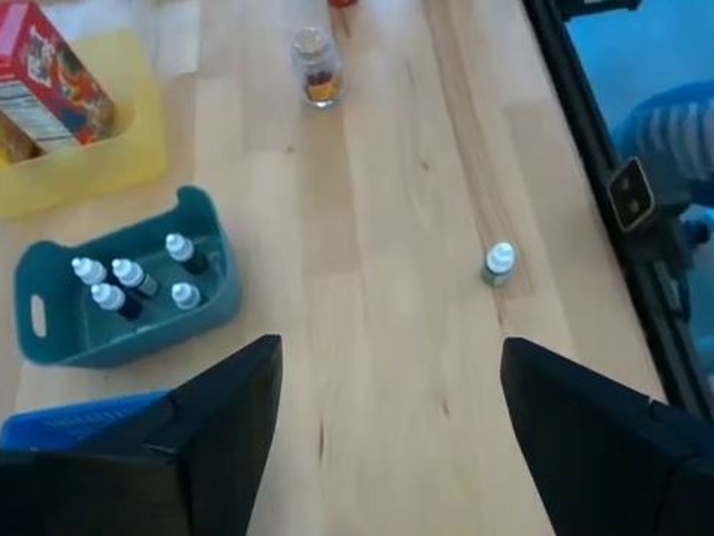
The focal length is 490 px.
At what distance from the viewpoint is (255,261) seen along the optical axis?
395 mm

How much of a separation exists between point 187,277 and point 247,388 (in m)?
0.335

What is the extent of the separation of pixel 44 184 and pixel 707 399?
527mm

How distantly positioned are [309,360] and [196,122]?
0.855ft

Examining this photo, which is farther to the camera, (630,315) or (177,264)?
(177,264)

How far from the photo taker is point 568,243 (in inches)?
14.75

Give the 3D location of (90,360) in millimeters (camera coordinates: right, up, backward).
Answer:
(-184, -63, -327)

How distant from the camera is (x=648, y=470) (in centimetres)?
6.2

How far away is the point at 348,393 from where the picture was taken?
34.5cm

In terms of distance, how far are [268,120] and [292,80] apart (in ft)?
0.170

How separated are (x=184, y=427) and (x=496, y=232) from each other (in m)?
0.350

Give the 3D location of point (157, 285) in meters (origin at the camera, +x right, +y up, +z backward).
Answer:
(-0.162, -0.014, -0.388)

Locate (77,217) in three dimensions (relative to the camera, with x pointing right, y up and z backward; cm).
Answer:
(-25.4, 4.5, -43.1)

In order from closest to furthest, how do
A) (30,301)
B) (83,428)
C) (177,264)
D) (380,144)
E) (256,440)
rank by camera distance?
(256,440), (83,428), (30,301), (177,264), (380,144)

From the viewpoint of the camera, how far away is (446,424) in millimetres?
330

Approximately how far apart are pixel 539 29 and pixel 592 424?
0.486 meters

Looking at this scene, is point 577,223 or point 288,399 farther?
point 577,223

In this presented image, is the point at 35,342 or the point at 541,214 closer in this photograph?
the point at 35,342

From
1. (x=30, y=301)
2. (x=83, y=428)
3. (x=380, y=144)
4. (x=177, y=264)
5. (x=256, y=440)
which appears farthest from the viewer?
(x=380, y=144)

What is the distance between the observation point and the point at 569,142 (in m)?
0.412

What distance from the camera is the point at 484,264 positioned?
0.372 m

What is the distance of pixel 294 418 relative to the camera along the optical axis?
342mm

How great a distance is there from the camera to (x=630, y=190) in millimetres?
344
